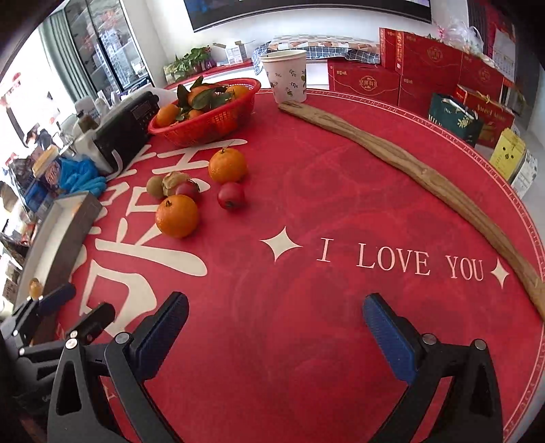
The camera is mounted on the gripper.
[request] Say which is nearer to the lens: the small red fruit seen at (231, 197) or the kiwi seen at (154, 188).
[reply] The small red fruit.
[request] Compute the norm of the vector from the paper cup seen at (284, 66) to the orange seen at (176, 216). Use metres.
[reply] 0.250 meters.
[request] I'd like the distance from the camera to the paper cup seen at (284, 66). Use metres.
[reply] 0.228 meters.
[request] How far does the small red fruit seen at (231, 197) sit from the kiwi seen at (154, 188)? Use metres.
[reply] 0.100 meters.
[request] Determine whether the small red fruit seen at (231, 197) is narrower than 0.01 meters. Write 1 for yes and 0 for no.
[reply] 0
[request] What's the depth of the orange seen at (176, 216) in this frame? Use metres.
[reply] 0.152 meters.
